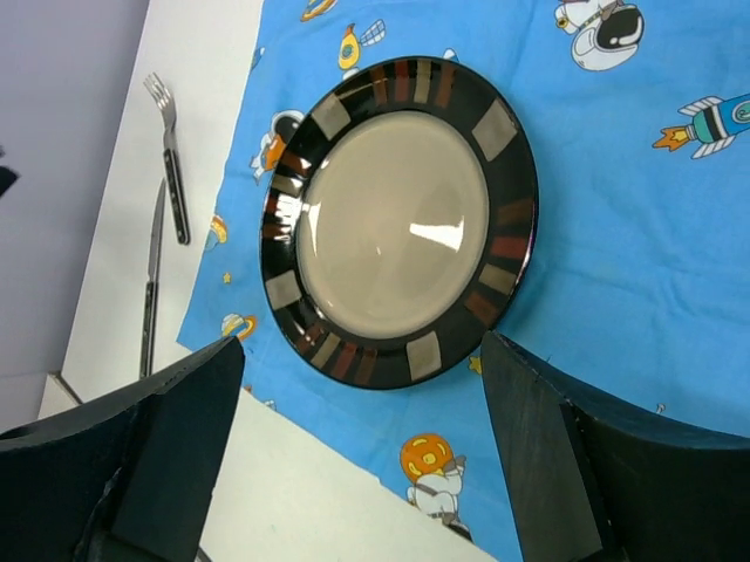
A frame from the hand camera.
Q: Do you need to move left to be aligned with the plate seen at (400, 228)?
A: no
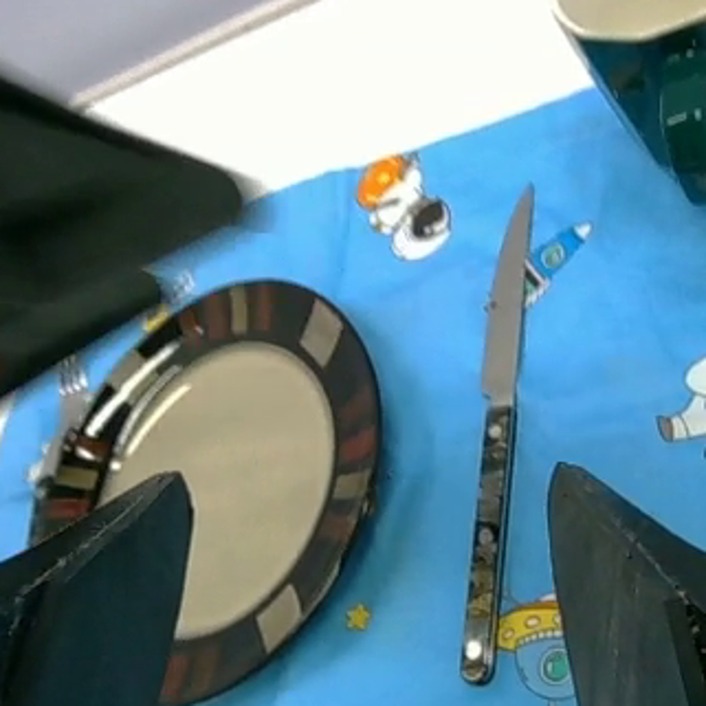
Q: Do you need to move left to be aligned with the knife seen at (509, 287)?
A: no
